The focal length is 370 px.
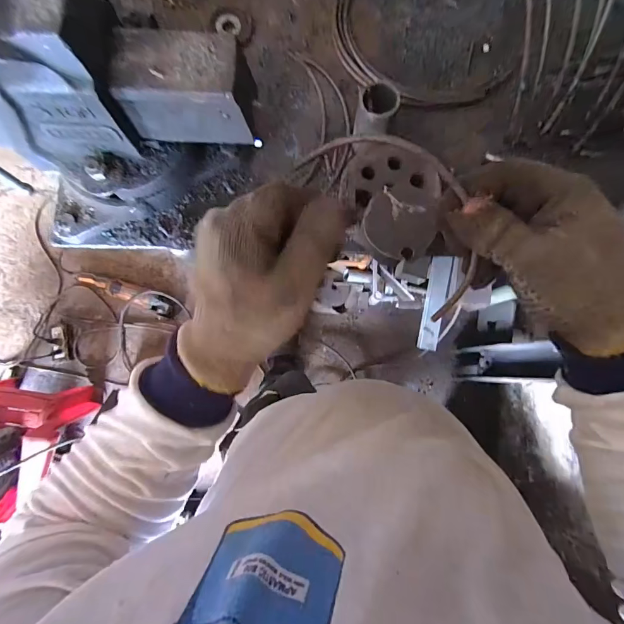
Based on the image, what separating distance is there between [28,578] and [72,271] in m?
1.40

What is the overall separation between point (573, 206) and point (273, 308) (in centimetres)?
17.8

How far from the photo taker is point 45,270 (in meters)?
1.33

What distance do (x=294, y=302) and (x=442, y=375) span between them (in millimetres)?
1173

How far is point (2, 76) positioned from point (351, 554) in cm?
41.3

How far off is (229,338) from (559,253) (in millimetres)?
195

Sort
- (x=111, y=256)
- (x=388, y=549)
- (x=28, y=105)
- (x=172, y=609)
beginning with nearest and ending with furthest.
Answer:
(x=172, y=609), (x=388, y=549), (x=28, y=105), (x=111, y=256)

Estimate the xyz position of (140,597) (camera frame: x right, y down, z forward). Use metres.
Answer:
(-0.077, 0.129, 0.167)

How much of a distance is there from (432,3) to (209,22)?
0.950ft

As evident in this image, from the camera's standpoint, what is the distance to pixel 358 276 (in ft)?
4.13

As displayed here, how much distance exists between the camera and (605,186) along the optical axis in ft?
1.43

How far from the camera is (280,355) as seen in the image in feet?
4.13

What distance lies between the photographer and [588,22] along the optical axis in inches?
13.66

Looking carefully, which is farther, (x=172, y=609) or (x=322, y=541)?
(x=322, y=541)

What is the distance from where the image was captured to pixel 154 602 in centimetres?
16.5

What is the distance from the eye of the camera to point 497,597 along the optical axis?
0.631ft

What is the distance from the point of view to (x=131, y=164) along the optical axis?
1.275 feet

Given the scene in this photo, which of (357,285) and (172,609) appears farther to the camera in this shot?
(357,285)

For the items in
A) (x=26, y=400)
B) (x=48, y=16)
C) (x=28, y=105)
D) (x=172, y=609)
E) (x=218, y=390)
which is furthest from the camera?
(x=26, y=400)

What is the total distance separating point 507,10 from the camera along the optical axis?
0.46m

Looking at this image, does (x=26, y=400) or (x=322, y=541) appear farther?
(x=26, y=400)

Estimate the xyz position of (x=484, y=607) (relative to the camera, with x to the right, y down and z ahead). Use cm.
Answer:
(8.6, 14.7, 18.4)

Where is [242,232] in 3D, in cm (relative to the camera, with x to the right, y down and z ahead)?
(-3.9, -4.5, 20.8)
